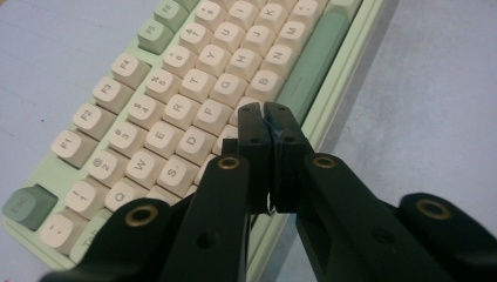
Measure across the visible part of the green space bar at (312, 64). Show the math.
Physical span ≈ 1.7 cm
Opposite edges: (300, 58), (327, 72)
Span in pixels = √((327 - 300)² + (72 - 58)²) = 30 px
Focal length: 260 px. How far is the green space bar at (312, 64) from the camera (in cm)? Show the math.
Depth = focal length × physical span / span in pixels = 260 × 1.7 / 30 = 14.7 cm
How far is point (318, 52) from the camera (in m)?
0.143
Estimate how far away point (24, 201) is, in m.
0.132
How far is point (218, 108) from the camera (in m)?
0.139
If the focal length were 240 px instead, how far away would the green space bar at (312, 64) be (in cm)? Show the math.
Depth = focal length × physical span / span in pixels = 240 × 1.7 / 30 = 13.6 cm
